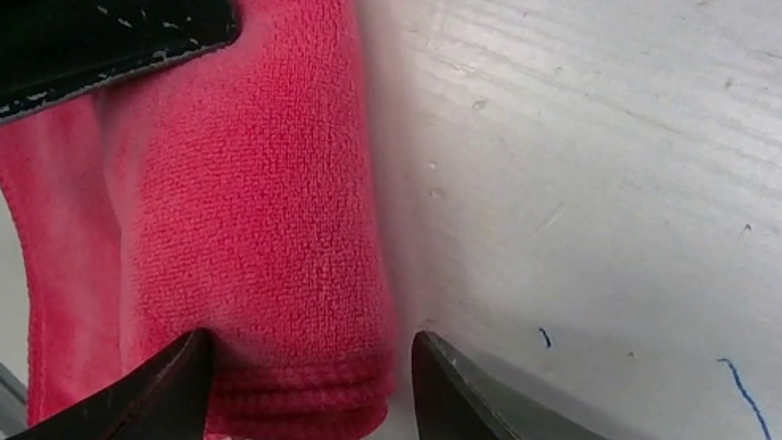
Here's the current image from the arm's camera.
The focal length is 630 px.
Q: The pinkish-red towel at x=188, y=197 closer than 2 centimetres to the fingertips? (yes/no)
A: no
